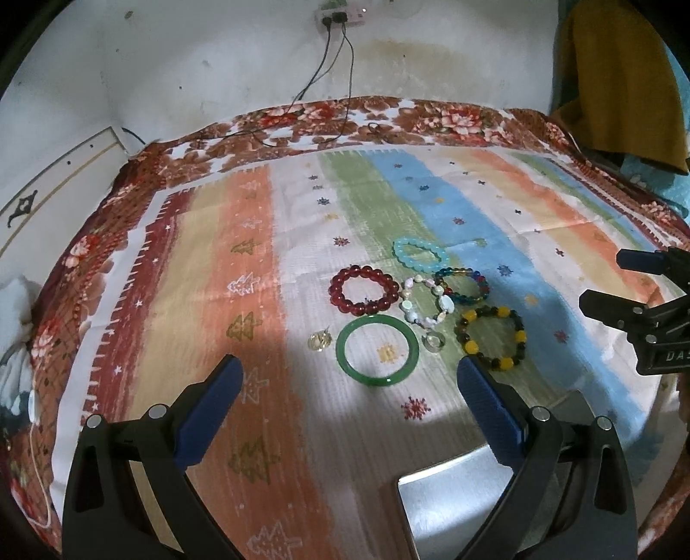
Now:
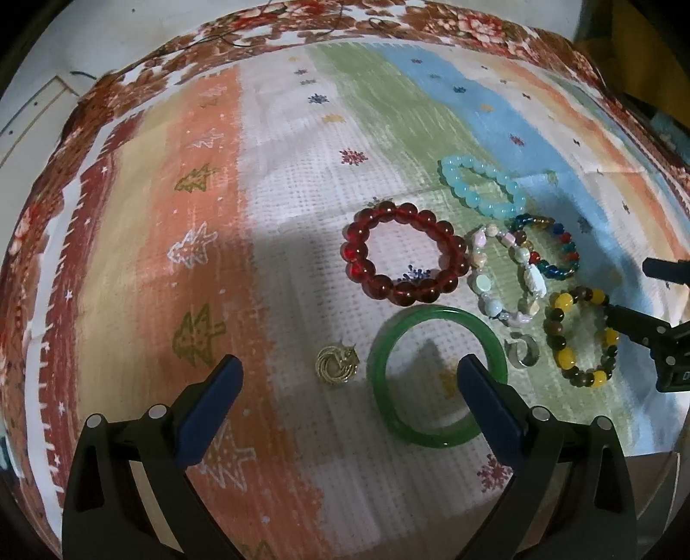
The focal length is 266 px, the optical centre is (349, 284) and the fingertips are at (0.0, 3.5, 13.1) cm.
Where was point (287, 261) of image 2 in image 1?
[299, 294]
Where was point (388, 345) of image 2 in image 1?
[347, 333]
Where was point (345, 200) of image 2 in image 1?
[334, 265]
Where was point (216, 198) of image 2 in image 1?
[258, 259]
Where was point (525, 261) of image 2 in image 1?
[439, 293]
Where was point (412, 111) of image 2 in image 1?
[382, 209]
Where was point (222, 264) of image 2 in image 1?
[262, 294]
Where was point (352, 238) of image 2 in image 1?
[334, 283]
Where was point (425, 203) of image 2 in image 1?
[380, 266]
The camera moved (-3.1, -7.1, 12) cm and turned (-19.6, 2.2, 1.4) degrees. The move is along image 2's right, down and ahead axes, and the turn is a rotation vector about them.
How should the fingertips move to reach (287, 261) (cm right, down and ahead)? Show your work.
In image 1: (299, 294)
Lens distortion: small
Corrected for the turn = (299, 294) rotated by (19.6, -2.2, -1.4) degrees = (285, 202)
Parallax in y = 202 - 261 = -59 px
Pixels from centre = 202 - 284 = -82 px
Depth = (focal length × move down - pixels from centre × move ahead) / parallax = (266 × (-7.1) - (-82) × 12) / (-59) = (-1888.6 - (-984)) / (-59) = -904.6 / (-59) = 15.3 cm
Right of the camera = (x - centre x) × depth / focal length = (287 - 349) × 15.3 / 266 = -3.6 cm
Down from the camera = (y - centre y) × depth / focal length = (261 - 284) × 15.3 / 266 = -1.3 cm
From the fingertips = (right, down, depth) - fingertips = (-3.6, -1.3, 15.3) - (0.0, 3.5, 13.1) = (-3.6, -4.8, 2.2) cm
Would closing now pinch that exact spot? no
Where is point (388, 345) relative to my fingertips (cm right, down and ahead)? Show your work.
In image 1: (347, 333)
Lens distortion: small
Corrected for the turn = (347, 333) rotated by (19.6, -2.2, -1.4) degrees = (337, 241)
Parallax in y = 241 - 345 = -104 px
Pixels from centre = 241 - 284 = -43 px
Depth = (focal length × move down - pixels from centre × move ahead) / parallax = (266 × (-7.1) - (-43) × 12) / (-104) = (-1888.6 - (-516)) / (-104) = -1372.6 / (-104) = 13.2 cm
Right of the camera = (x - centre x) × depth / focal length = (388 - 349) × 13.2 / 266 = 1.9 cm
Down from the camera = (y - centre y) × depth / focal length = (345 - 284) × 13.2 / 266 = 3.0 cm
From the fingertips = (right, down, depth) - fingertips = (1.9, 3.0, 13.2) - (0.0, 3.5, 13.1) = (1.9, -0.5, 0.1) cm
Would closing now pinch that exact spot? yes
